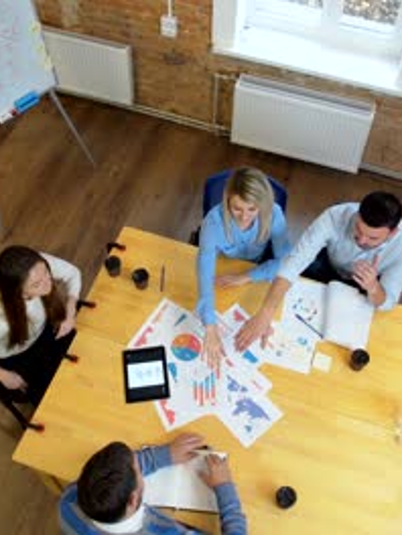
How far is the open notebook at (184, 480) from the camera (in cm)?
207.6
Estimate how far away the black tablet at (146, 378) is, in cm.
229.9
